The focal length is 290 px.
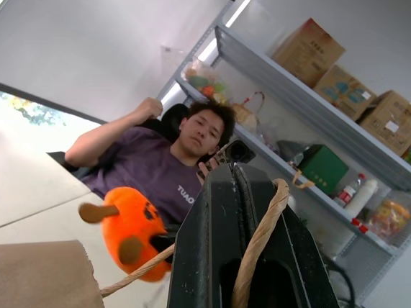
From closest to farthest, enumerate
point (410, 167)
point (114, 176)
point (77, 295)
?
point (77, 295), point (114, 176), point (410, 167)

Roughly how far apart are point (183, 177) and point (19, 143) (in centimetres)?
55.2

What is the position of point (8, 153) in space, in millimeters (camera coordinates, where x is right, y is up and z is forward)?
(-378, 2, 535)

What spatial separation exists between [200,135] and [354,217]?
94.8cm

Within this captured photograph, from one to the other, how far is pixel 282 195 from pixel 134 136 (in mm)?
1015

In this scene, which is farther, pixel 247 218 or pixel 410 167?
pixel 410 167

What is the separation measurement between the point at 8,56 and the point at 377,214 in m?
1.737

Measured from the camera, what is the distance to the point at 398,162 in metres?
1.386

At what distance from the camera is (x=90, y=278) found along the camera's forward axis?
0.424ft

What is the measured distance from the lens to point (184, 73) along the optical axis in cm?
160.9

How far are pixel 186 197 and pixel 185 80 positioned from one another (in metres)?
0.833

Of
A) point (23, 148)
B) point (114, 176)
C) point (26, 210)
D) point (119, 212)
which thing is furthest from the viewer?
point (114, 176)

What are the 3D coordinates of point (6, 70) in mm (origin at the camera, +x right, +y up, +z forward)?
(-651, 276, 914)

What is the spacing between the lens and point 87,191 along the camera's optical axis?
2.119ft

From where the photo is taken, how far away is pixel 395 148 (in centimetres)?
141.9

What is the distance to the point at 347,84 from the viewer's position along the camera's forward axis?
1472mm

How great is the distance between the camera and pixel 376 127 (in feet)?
4.701

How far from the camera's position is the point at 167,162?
1046mm

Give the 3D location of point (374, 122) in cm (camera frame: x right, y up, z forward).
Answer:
(85.8, 16.0, 143.4)

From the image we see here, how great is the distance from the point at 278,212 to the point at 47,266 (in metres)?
0.109

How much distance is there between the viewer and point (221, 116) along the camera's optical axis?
3.662 ft

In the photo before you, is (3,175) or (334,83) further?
(334,83)

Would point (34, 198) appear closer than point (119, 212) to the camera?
No
